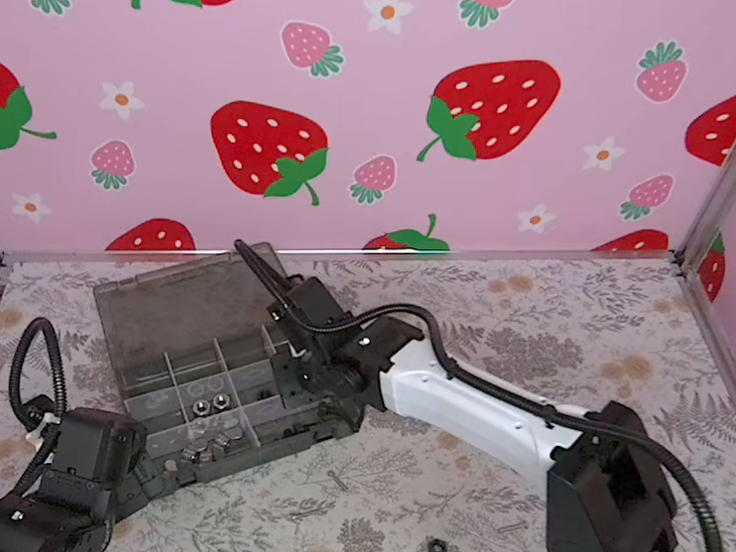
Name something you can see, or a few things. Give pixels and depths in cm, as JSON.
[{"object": "silver wing nut", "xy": [199, 455], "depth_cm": 98.2}]
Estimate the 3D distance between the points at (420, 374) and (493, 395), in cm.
7.0
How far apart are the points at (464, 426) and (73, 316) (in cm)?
73.8
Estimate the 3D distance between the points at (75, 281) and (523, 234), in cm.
75.0
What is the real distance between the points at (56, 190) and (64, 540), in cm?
75.5
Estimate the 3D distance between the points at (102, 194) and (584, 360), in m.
0.790
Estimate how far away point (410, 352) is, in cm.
67.5
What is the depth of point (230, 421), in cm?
101.2
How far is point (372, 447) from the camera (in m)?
1.008
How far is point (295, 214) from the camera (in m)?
1.201
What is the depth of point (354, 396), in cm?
68.8
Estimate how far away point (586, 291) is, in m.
1.195
